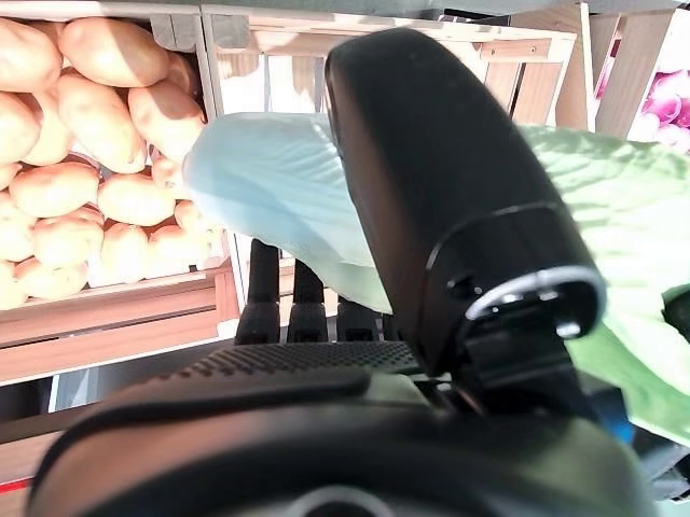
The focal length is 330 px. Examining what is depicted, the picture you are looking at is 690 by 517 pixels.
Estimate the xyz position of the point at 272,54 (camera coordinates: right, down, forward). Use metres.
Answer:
(-0.079, -0.227, 0.379)

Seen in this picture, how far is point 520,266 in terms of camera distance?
4.8 cm

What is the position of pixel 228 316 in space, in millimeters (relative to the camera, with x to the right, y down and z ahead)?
(-144, 83, 418)

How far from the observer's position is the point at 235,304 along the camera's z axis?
434mm

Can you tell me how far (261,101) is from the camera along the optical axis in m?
0.409

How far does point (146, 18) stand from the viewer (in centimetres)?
27.6

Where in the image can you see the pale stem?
(270, 198)

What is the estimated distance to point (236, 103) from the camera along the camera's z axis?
1.302 ft

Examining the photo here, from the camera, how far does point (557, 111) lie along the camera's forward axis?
512mm

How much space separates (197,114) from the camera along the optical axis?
32.9 cm

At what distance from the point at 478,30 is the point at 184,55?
1.098 feet

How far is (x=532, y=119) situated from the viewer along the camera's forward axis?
459 millimetres
